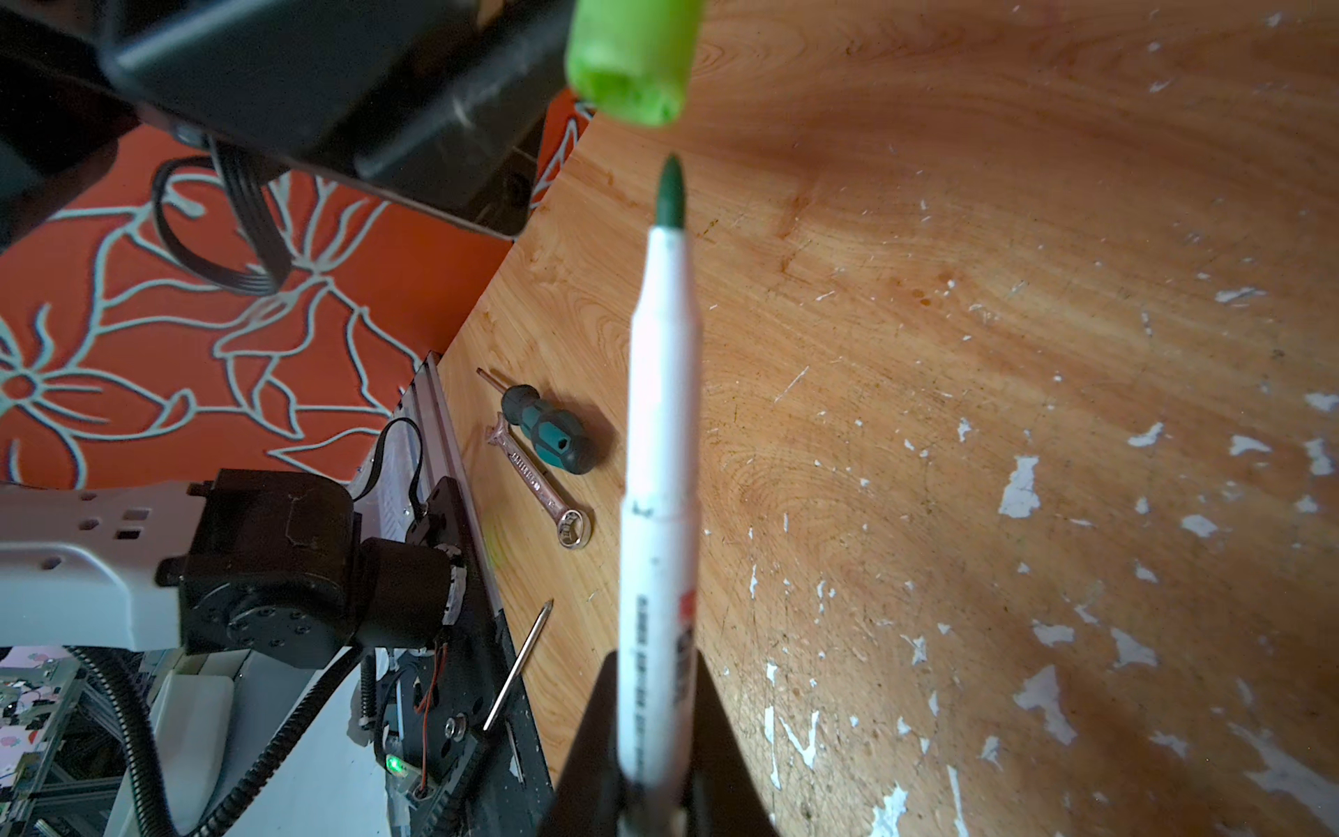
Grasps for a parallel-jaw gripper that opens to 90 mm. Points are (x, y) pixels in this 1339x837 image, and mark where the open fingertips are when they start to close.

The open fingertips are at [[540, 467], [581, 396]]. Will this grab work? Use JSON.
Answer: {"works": true}

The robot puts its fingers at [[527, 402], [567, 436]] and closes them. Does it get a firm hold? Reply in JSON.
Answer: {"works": false, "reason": "finger_hits_object"}

